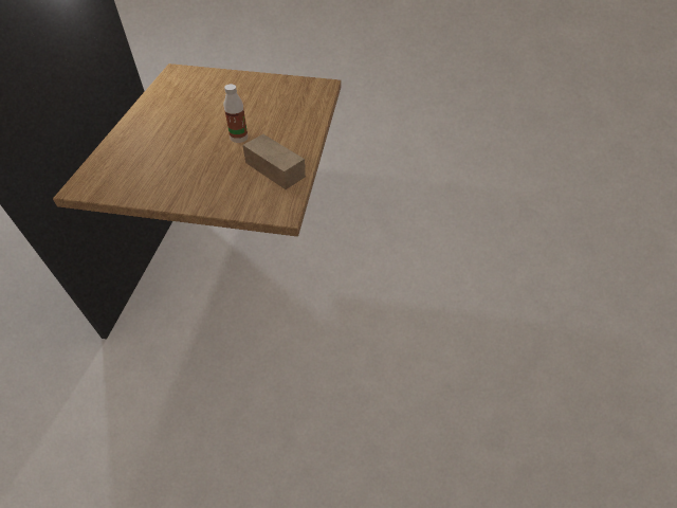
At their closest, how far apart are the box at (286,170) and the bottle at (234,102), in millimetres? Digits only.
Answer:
81
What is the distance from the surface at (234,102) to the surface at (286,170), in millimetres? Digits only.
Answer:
260
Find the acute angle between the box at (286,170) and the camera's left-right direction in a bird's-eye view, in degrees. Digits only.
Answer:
43
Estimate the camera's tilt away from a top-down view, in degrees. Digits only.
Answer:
41
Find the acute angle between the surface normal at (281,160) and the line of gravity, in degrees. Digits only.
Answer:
0
